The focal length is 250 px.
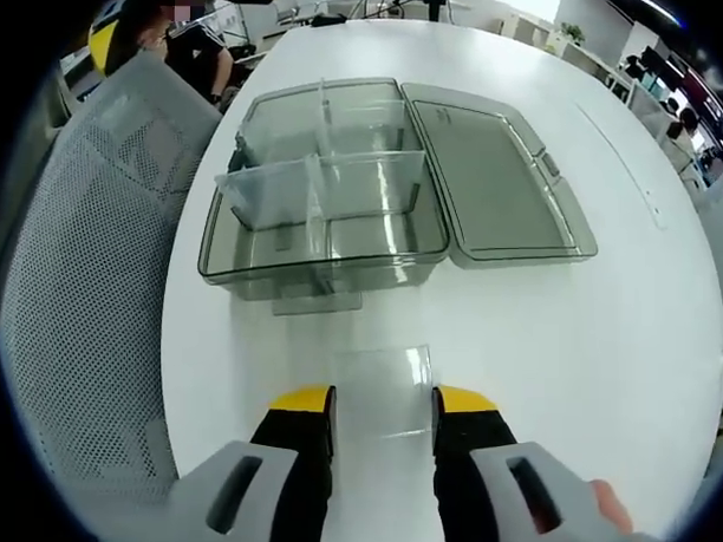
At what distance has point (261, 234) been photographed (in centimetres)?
16.0

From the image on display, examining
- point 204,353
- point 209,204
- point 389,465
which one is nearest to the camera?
point 389,465

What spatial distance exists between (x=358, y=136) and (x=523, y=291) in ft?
0.508

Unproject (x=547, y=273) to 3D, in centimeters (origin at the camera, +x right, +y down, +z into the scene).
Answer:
(13.0, 0.1, 13.9)

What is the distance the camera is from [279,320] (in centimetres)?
13.8

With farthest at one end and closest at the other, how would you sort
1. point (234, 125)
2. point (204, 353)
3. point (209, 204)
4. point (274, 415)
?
point (234, 125) > point (209, 204) > point (204, 353) > point (274, 415)

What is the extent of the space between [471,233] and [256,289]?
12.5 centimetres

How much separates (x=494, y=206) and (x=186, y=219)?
0.242 meters

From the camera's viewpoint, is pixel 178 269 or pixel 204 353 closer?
pixel 204 353

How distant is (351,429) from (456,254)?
10.4 centimetres

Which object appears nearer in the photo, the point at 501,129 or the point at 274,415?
the point at 274,415

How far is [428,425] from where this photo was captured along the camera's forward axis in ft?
0.365

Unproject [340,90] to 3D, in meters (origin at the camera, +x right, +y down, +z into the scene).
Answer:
(-0.019, -0.147, 0.163)

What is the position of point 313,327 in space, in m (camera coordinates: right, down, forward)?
(-0.027, 0.032, 0.135)

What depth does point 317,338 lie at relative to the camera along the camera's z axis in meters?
0.133

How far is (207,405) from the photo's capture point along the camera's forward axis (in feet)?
0.388

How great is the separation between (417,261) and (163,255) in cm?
22.9

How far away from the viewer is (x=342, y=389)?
0.122 meters

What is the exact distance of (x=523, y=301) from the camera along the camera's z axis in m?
0.133

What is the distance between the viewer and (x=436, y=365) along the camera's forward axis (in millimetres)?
124

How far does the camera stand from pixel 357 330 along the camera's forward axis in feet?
0.438

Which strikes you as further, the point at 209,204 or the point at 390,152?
the point at 209,204

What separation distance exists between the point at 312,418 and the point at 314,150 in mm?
173
